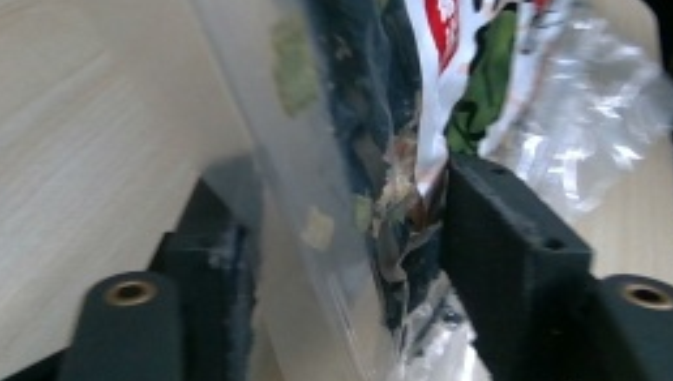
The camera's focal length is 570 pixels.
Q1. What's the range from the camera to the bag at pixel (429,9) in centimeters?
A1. 11.1 centimeters

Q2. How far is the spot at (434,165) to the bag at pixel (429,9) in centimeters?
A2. 3.3 centimeters

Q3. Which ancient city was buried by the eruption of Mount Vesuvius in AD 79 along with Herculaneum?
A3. Pompeii

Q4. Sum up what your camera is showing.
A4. A pair of gripper jaws is positioned around a partly clear plastic package with printed areas, over a pale surface.

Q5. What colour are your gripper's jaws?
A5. Black

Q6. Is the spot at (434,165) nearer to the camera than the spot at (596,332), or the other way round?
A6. the spot at (596,332)

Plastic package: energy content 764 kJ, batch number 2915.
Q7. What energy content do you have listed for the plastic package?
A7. The plastic package's energy content is listed as 764 kJ.

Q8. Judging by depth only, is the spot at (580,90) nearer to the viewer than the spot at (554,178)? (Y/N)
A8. N

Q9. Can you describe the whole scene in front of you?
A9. Two dark gripper jaws reach into view around clear, crinkled plastic packaging with red, white and green printing. Some dark material and small brownish flakes show through the plastic. Behind it is a pale surface with a light wood look.

